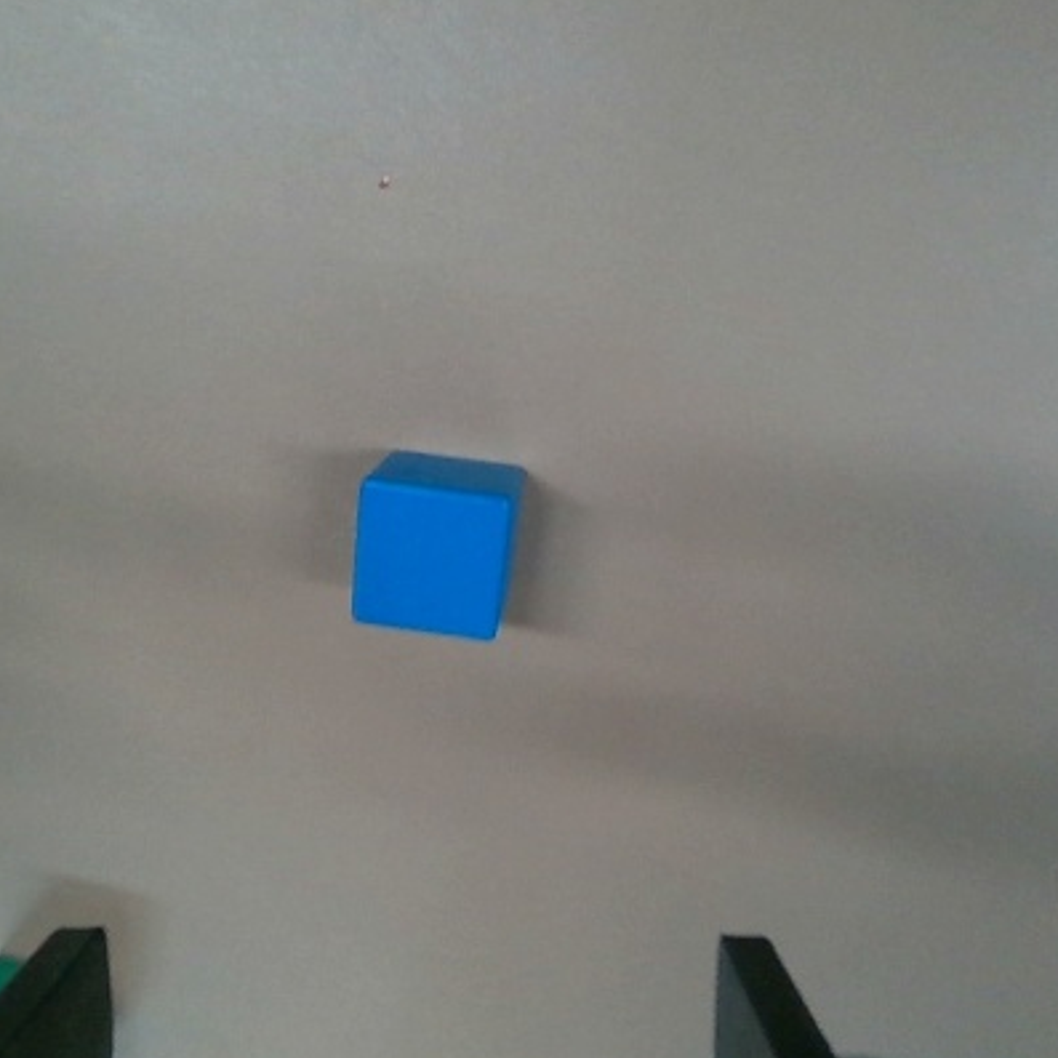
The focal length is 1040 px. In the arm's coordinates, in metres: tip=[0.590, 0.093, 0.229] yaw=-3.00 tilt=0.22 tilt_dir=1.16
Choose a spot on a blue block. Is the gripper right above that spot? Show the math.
Blue block: at (435, 529)
Going straight down, the gripper lands at: (529, 560)
Offset right in the picture ≈ -0.027 m
Offset up in the picture ≈ 0.025 m
Picture right, in the arm's axes = (cos(yaw), sin(yaw)) = (cos(-3.00), sin(-3.00)) = (-0.990, -0.141)
Picture up, in the arm's axes = (-sin(yaw), cos(yaw)) = (0.141, -0.990)
Move = offset right × picture right + offset up × picture up = -0.027 × (-0.990, -0.141) + 0.025 × (0.141, -0.990) = (0.030, -0.021) m
New position = tip + move = (0.590, 0.093) + (0.030, -0.021) = (0.620, 0.072) m
Length of the move = √(0.030² + (-0.021)²) = 0.037 m
Lined up (within 0.02 m)? 0.037 ≥ 0.02, so no
